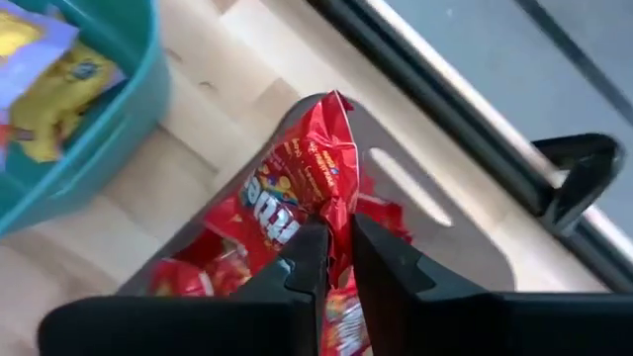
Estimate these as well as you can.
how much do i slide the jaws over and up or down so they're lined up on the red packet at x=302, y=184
1.5 cm left; 1.5 cm up
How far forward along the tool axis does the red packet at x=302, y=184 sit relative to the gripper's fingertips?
0.6 cm
